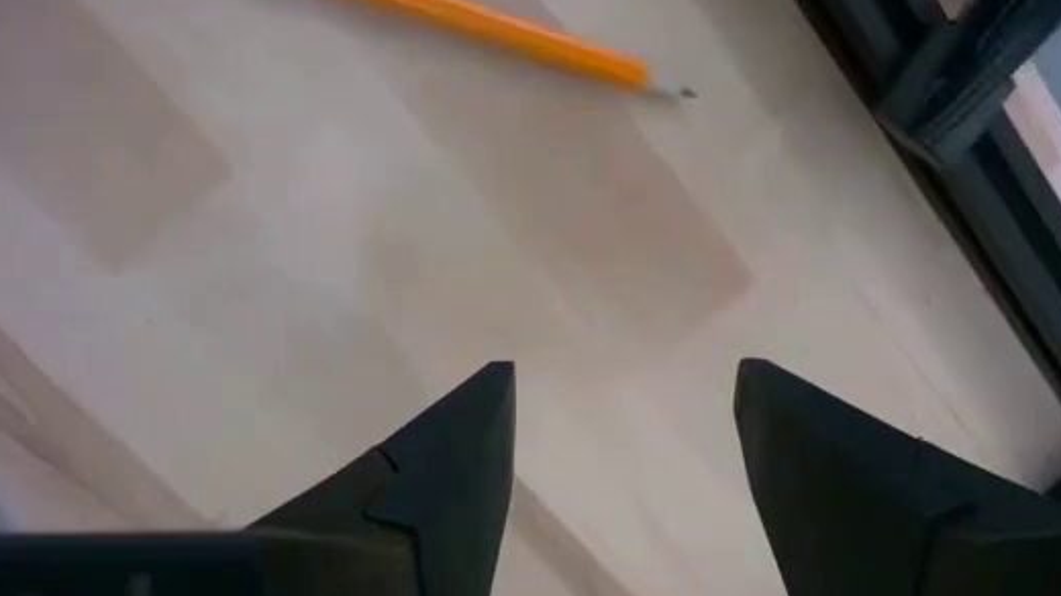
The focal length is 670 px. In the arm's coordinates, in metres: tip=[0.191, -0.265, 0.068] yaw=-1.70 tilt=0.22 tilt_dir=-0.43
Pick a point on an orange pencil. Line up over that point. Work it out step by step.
Orange pencil: at (551, 47)
Spot straight below the gripper: (596, 309)
Error right in the picture ≈ -0.012 m
Error up in the picture ≈ 0.069 m
Picture right, in the arm's axes = (cos(yaw), sin(yaw)) = (cos(-1.70), sin(-1.70)) = (-0.129, -0.992)
Picture up, in the arm's axes = (-sin(yaw), cos(yaw)) = (0.992, -0.129)
Move = error right × picture right + error up × picture up = -0.012 × (-0.129, -0.992) + 0.069 × (0.992, -0.129) = (0.070, 0.003) m
Goal = tip + move = (0.191, -0.265) + (0.070, 0.003) = (0.261, -0.262) m
Length of the move = √(0.070² + 0.003²) = 0.070 m
Already lined up (within 0.02 m)? 0.070 ≥ 0.02, so no
